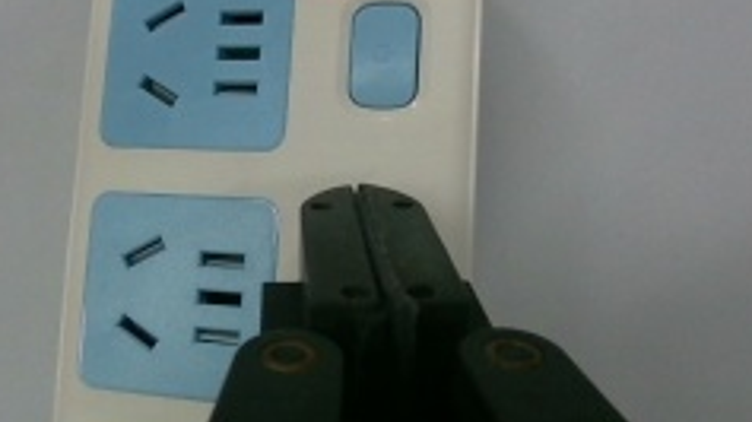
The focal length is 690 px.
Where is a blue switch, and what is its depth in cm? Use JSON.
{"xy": [388, 26], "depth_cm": 11.6}
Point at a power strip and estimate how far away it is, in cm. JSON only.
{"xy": [283, 49], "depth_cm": 11.9}
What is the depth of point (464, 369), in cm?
7.0
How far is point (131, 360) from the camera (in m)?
0.118
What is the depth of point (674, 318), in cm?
12.8
